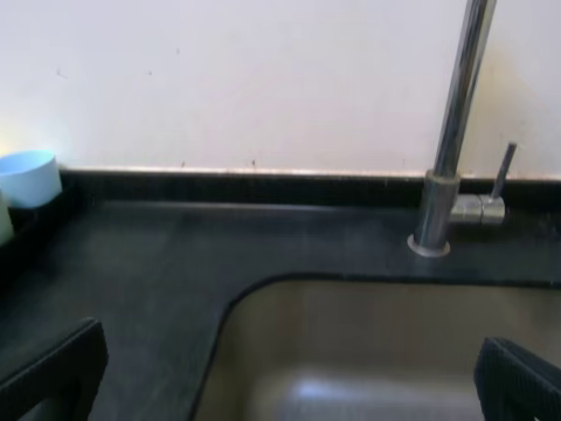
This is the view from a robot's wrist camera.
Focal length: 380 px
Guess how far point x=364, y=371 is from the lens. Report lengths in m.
Approx. 0.438 m
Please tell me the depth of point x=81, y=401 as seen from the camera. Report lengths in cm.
Approx. 8.8 cm
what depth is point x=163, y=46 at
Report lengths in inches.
Approx. 18.1 in
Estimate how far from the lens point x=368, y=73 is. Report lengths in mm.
Approx. 454 mm
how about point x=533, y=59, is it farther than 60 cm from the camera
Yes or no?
No
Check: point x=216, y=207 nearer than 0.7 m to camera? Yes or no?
Yes
